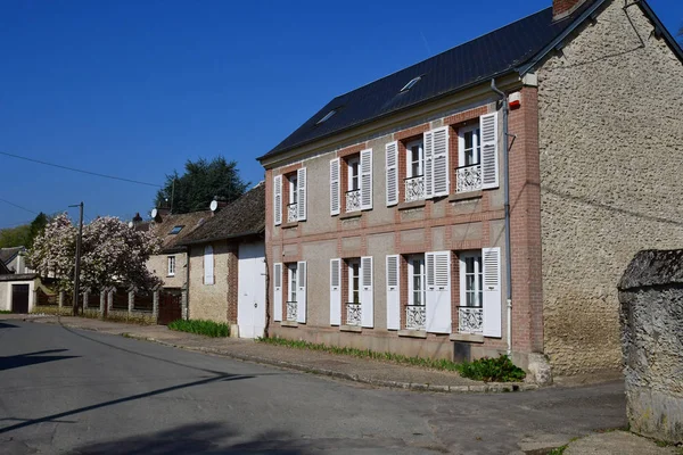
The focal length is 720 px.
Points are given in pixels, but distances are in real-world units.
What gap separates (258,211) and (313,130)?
17.0ft

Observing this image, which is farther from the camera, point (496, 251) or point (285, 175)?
point (285, 175)

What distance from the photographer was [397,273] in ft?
56.9

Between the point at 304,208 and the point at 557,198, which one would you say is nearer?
the point at 557,198

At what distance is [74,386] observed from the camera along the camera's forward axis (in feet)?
40.1

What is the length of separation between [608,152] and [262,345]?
37.5ft

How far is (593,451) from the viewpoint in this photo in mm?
7199

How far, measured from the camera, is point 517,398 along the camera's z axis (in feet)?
38.9

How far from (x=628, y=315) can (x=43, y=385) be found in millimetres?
9539

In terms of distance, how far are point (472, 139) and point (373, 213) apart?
12.1 ft

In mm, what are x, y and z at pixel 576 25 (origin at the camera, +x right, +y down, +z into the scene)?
(4859, -4176, 14859)

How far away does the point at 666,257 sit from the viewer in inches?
283

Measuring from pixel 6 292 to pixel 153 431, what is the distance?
49229 millimetres

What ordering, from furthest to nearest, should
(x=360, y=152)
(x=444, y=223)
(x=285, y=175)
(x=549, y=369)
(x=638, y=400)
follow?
(x=285, y=175) → (x=360, y=152) → (x=444, y=223) → (x=549, y=369) → (x=638, y=400)

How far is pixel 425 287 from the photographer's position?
16.7 metres

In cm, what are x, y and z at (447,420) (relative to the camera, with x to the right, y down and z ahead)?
(146, 264, 985)

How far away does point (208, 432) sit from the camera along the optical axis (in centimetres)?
853

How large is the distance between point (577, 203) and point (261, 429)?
8.72 meters

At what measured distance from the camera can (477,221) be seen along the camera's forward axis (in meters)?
15.0

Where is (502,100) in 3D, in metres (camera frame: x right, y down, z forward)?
(3.24, -2.55, 14.46)

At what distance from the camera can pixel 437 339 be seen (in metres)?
15.9

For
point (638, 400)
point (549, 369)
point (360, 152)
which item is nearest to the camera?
point (638, 400)

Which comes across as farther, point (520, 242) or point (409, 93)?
point (409, 93)
